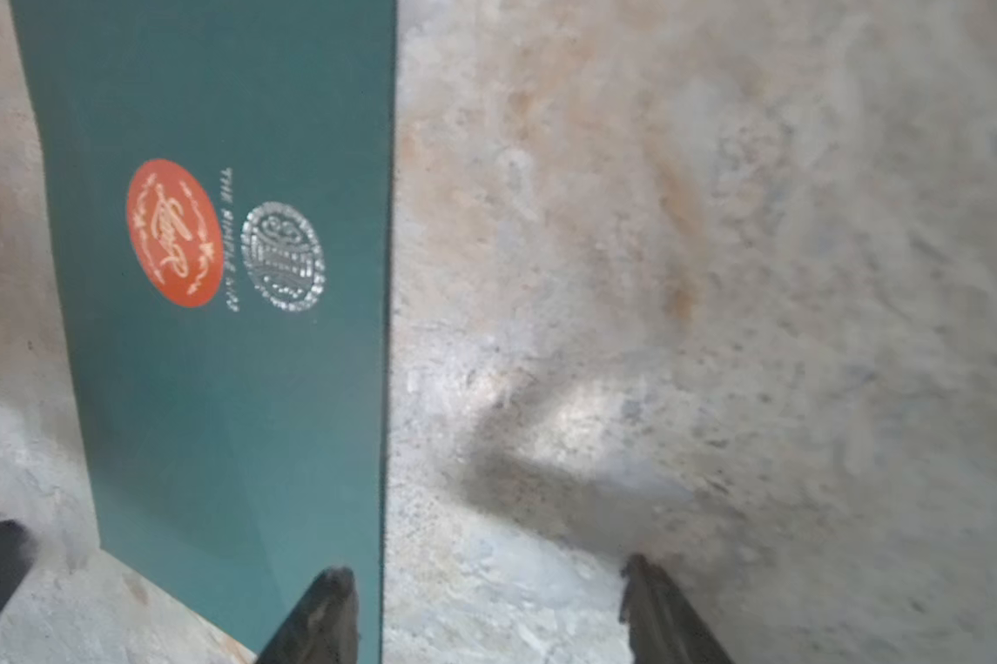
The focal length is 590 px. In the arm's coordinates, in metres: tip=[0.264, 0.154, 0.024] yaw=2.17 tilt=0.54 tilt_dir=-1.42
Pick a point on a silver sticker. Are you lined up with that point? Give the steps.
Silver sticker: at (282, 255)
Spot straight below the gripper: (526, 538)
Offset right in the image ≈ -0.055 m
Offset up in the image ≈ 0.044 m
Image right, in the arm's axes = (cos(yaw), sin(yaw)) = (cos(2.17), sin(2.17)) = (-0.564, 0.826)
Image up, in the arm's axes = (-sin(yaw), cos(yaw)) = (-0.826, -0.564)
Move = offset right × image right + offset up × image up = -0.055 × (-0.564, 0.826) + 0.044 × (-0.826, -0.564) = (-0.005, -0.070) m
New position = tip + move = (0.264, 0.154) + (-0.005, -0.070) = (0.259, 0.084) m
Length of the move = √((-0.005)² + (-0.070)²) = 0.070 m
Lined up (within 0.02 m)? 0.070 ≥ 0.02, so no
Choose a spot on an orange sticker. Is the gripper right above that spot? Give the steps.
Orange sticker: at (172, 230)
Spot straight below the gripper: (526, 538)
Offset right in the image ≈ -0.090 m
Offset up in the image ≈ 0.045 m
Image right, in the arm's axes = (cos(yaw), sin(yaw)) = (cos(2.17), sin(2.17)) = (-0.564, 0.826)
Image up, in the arm's axes = (-sin(yaw), cos(yaw)) = (-0.826, -0.564)
Move = offset right × image right + offset up × image up = -0.090 × (-0.564, 0.826) + 0.045 × (-0.826, -0.564) = (0.014, -0.100) m
New position = tip + move = (0.264, 0.154) + (0.014, -0.100) = (0.278, 0.054) m
Length of the move = √(0.014² + (-0.100)²) = 0.101 m
Lined up (within 0.02 m)? 0.101 ≥ 0.02, so no
